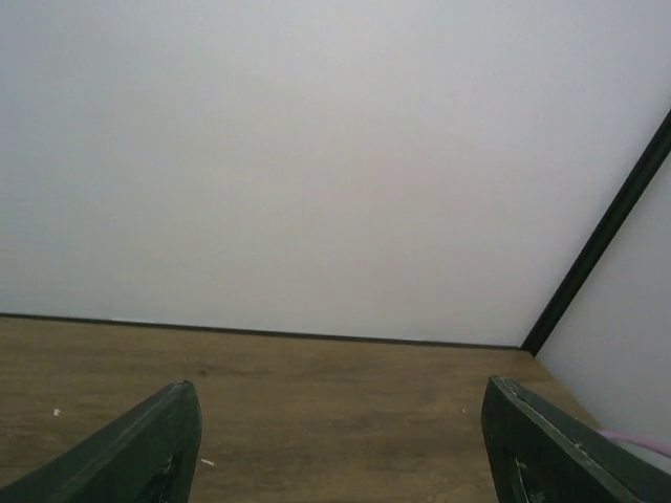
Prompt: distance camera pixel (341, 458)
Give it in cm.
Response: approx. 53 cm

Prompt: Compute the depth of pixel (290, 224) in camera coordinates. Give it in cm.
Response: approx. 66 cm

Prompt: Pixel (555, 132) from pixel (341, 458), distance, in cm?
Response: approx. 64 cm

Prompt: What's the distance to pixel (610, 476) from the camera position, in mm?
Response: approx. 54 mm

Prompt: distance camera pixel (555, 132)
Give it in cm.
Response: approx. 72 cm

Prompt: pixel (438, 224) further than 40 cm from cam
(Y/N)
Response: Y

